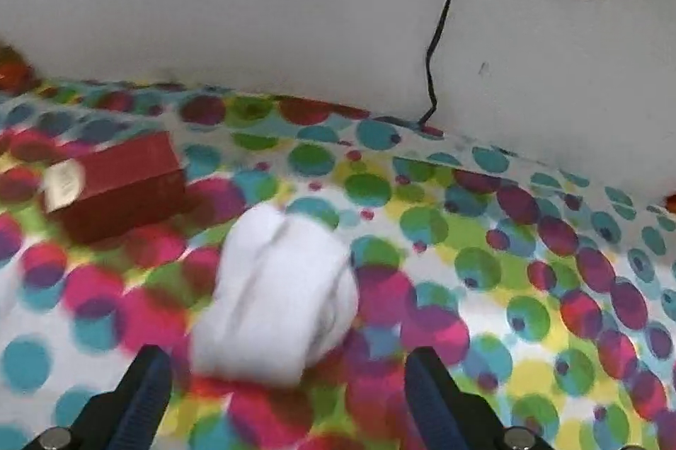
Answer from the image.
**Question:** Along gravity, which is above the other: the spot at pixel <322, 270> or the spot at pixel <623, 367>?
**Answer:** spot at pixel <322, 270>

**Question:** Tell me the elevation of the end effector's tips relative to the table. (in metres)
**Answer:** 0.033

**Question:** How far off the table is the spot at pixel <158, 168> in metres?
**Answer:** 0.027

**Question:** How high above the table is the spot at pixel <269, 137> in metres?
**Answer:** 0.000

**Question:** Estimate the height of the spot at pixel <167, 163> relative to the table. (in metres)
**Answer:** 0.027

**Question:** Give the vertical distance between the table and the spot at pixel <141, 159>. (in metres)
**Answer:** 0.028

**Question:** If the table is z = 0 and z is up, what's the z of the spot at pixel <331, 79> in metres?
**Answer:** 0.018

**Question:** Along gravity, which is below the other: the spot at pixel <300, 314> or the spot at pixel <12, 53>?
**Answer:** spot at pixel <12, 53>

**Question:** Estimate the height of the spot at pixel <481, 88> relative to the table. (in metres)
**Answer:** 0.036

